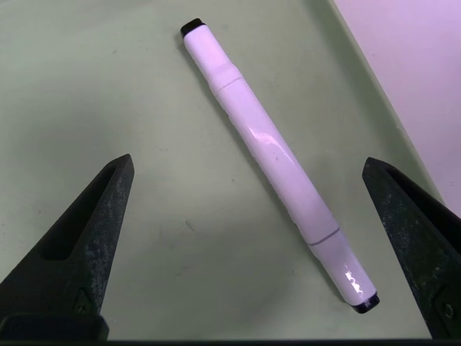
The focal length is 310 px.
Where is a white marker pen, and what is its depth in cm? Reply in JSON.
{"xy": [306, 205], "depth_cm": 13.4}
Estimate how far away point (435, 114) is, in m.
0.156
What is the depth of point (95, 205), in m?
0.093
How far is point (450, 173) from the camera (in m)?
0.154
